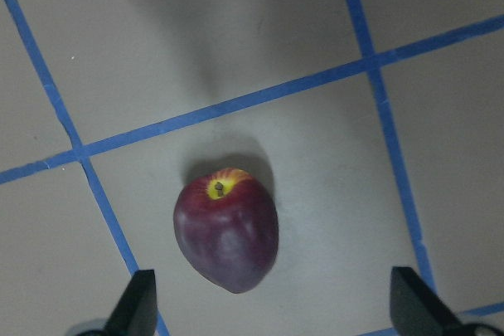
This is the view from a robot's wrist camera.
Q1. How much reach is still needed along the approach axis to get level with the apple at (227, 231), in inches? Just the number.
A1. 3.5

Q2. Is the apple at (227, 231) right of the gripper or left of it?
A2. left

